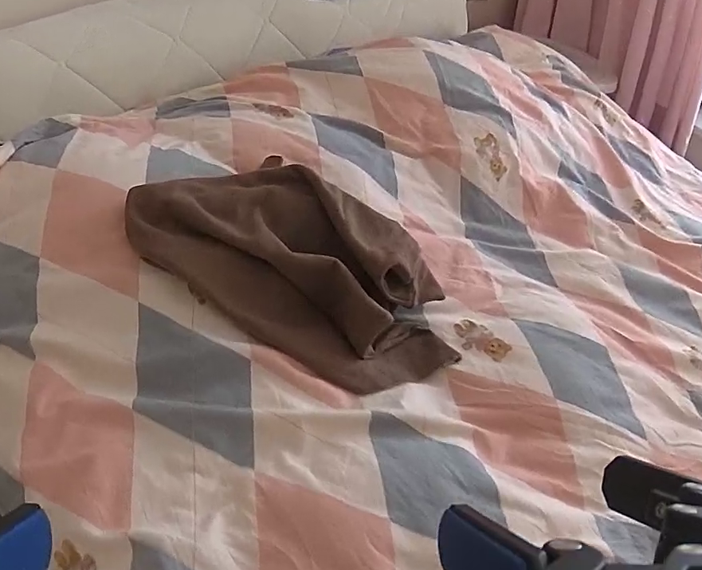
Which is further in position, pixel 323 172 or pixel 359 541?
pixel 323 172

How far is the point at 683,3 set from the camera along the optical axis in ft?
4.96

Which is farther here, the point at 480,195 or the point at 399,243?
the point at 480,195

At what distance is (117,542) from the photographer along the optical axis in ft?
1.52

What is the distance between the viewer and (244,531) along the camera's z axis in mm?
493

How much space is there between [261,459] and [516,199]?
62.4cm

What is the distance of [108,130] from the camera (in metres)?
0.81

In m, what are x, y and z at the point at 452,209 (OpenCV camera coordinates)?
(0.158, -0.119, 0.911)

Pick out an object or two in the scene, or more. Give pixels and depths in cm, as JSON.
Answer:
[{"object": "crumpled brown fleece garment", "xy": [289, 273], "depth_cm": 64.7}, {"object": "pink-and-grey checked quilt", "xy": [417, 496], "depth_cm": 53.6}]

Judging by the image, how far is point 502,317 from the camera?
2.528 ft

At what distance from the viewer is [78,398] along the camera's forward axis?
55.4 centimetres

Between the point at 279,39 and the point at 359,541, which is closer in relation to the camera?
the point at 359,541

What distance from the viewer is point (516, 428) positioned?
64.4 centimetres

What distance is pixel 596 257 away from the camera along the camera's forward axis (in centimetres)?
91.0

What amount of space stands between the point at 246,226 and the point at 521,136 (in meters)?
0.57

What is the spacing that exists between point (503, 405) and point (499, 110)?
1.824ft

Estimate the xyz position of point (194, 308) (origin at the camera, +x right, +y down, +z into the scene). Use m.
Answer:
(-0.167, 0.024, 0.619)

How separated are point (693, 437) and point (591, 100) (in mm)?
891
